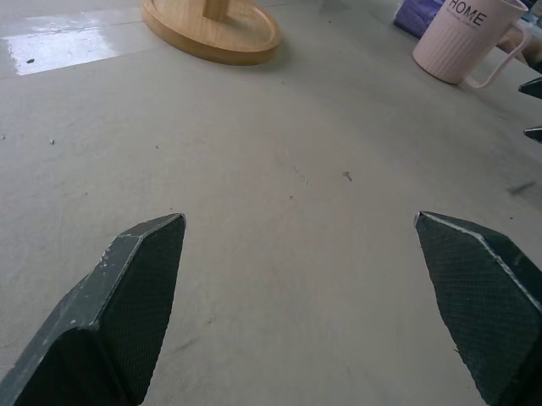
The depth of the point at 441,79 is 0.424 meters.
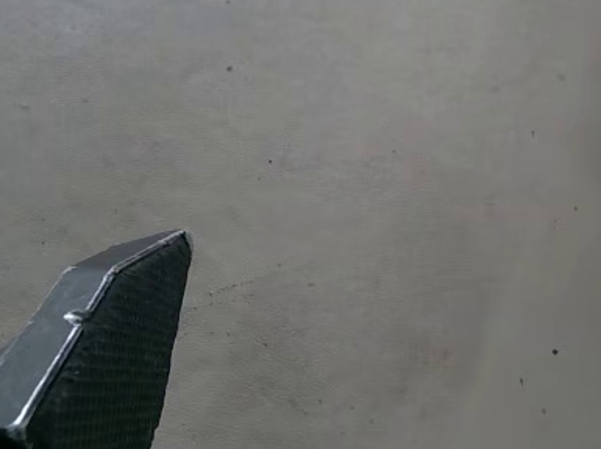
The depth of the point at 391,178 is 0.152 meters.
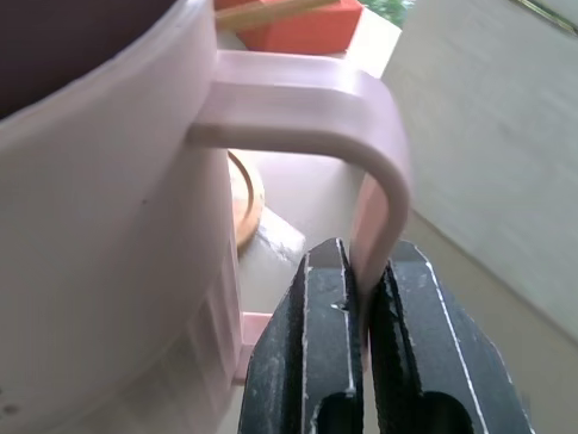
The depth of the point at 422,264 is 0.076 meters.
